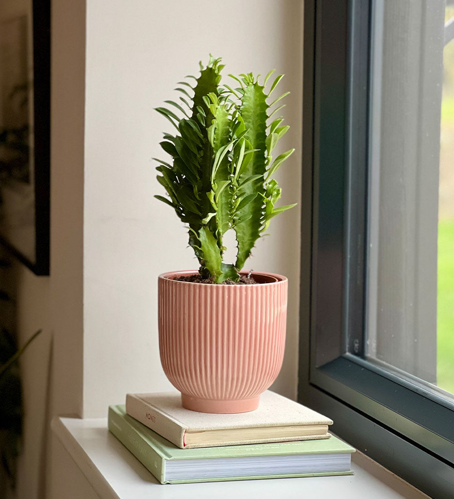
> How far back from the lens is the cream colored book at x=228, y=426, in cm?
100.6 cm
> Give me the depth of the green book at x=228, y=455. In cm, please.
99.0 cm
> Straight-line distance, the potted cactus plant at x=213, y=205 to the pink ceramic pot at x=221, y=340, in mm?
142 mm
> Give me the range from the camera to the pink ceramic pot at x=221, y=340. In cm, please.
101.5 cm
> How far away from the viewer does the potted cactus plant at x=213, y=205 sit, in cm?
100.4 cm
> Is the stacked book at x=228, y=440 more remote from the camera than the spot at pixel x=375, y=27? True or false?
false
